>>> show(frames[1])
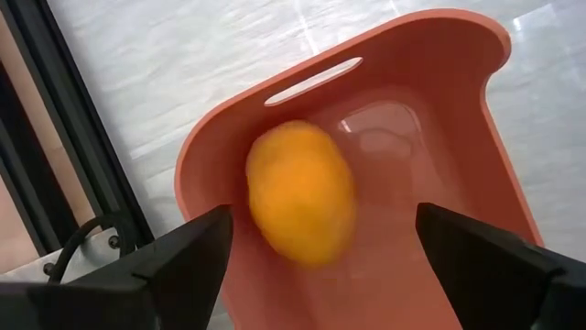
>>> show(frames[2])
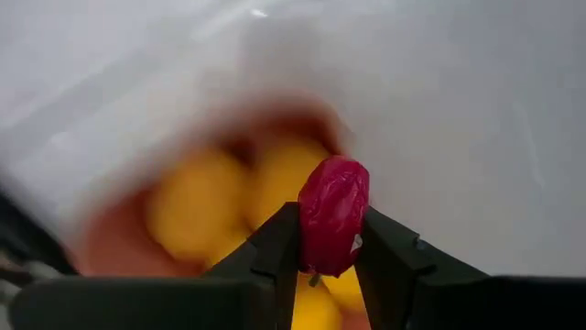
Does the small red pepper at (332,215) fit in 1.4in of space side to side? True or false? True.
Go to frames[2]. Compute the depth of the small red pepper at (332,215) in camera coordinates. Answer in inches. Approximately 3.4in.
